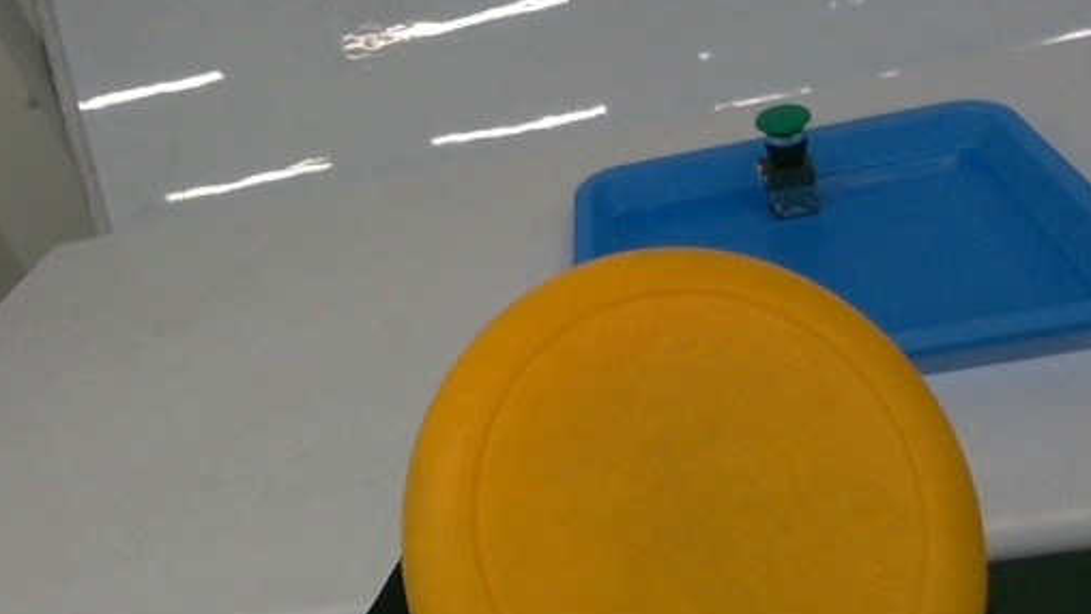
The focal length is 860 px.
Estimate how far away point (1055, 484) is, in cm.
40.9
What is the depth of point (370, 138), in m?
0.886
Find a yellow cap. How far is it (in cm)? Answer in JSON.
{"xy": [694, 505], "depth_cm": 6.6}
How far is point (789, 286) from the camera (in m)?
0.071
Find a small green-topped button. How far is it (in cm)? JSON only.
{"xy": [780, 121], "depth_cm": 59.7}
